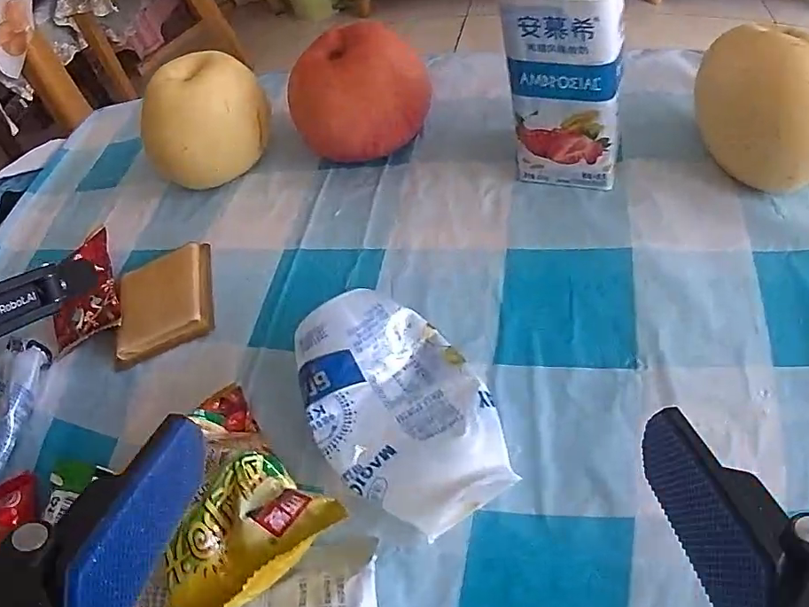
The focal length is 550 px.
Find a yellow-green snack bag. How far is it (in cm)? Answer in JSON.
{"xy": [237, 520], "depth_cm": 14.6}
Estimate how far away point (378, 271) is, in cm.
24.5
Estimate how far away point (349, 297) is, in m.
0.198
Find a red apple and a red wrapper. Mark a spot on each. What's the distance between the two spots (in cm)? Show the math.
Red apple: at (357, 92), depth ≈ 25.4 cm
Red wrapper: at (93, 299), depth ≈ 25.0 cm
Gap in the image plane ≈ 17.5 cm
Depth gap = 25.4 - 25.0 = 0.4 cm
Distance = sqrt(gap in the image plane^2 + depth gap^2) = sqrt(17.5^2 + 0.4^2) = 17.5 cm
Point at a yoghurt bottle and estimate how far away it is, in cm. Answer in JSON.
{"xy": [563, 42], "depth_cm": 19.2}
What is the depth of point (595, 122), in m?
0.218
